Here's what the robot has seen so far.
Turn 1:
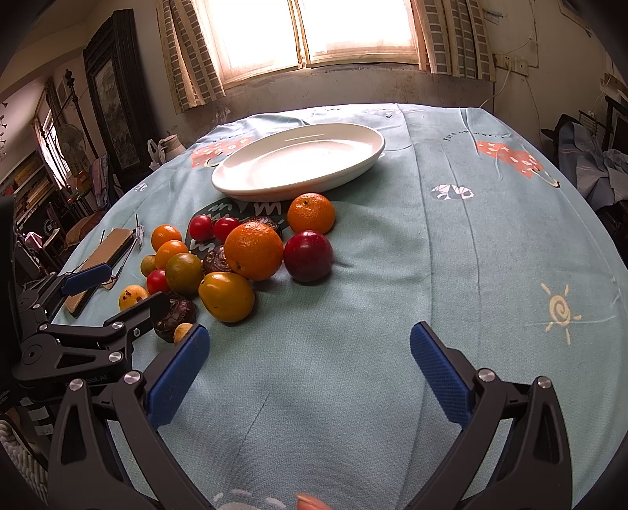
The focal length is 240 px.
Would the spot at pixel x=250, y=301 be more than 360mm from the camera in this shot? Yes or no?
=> no
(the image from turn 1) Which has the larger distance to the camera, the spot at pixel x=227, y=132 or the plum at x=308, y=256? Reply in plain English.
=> The spot at pixel x=227, y=132.
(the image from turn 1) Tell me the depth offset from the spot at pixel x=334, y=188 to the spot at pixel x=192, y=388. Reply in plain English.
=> -143mm, approximately.
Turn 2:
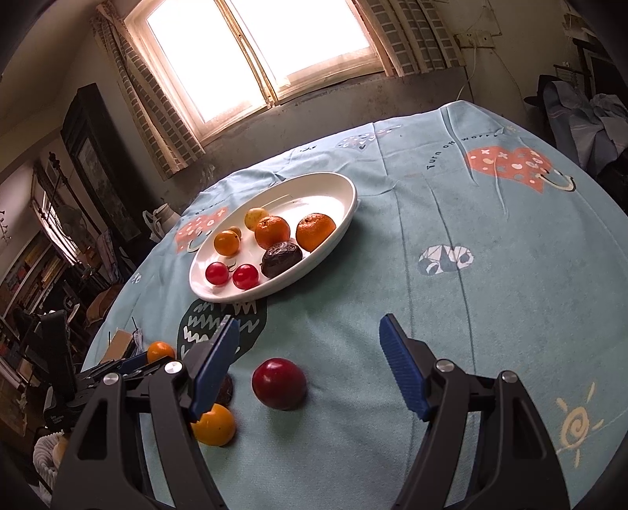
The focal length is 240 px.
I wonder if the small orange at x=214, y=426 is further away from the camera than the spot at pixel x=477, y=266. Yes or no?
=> no
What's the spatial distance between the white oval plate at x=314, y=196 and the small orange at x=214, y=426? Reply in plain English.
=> About 322mm.
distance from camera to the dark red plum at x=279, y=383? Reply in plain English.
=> I'd say 146mm.
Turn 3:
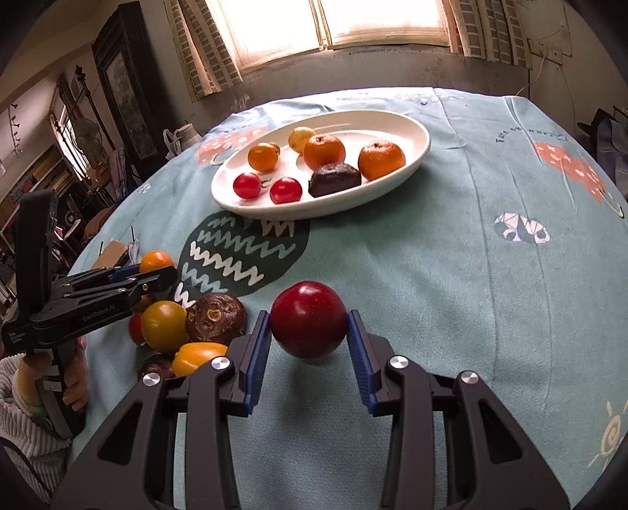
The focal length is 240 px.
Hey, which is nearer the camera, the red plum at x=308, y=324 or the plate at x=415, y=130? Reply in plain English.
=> Should be the red plum.
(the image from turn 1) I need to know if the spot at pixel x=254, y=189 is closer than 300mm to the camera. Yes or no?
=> yes
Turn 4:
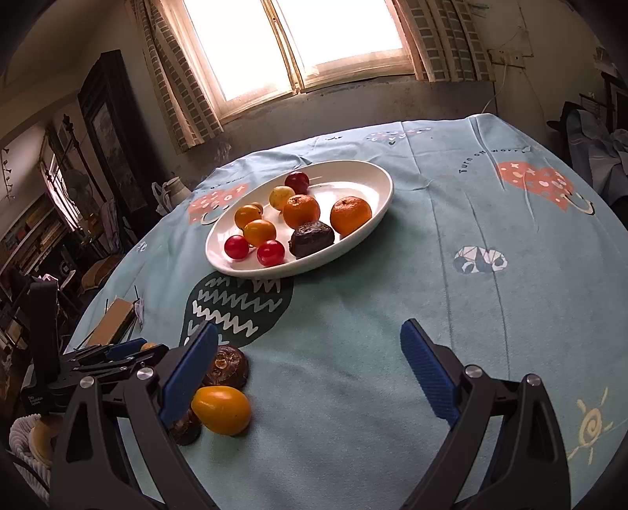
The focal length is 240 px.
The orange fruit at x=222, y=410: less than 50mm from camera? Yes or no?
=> no
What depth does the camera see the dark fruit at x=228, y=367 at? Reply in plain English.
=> 166mm.
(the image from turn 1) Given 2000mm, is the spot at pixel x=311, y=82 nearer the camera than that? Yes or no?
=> yes
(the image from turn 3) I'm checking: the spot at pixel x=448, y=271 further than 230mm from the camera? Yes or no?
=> no
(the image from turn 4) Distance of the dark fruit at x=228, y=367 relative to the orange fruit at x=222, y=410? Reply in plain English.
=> About 44mm, straight-line.
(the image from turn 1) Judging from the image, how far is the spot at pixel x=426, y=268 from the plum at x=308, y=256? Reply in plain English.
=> Roughly 90mm in a straight line.
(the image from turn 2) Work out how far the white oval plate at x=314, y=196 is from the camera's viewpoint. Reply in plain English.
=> The white oval plate at x=314, y=196 sits about 361mm away.
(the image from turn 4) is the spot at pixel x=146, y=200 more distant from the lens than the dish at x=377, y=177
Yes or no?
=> yes
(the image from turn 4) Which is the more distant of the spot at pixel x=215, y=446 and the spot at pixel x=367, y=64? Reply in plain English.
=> The spot at pixel x=367, y=64 lies farther out.
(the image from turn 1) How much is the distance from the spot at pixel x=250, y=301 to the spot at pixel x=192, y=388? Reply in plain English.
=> It's about 77mm.
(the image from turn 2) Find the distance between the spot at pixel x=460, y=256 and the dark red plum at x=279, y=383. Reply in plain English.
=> Approximately 172mm.
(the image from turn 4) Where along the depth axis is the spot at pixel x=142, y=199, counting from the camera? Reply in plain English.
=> It's about 1374mm away.
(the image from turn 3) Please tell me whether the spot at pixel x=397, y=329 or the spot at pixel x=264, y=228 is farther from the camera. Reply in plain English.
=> It's the spot at pixel x=264, y=228.
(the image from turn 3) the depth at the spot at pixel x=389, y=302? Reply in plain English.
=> It's about 135mm away.
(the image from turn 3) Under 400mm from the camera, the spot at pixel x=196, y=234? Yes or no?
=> yes
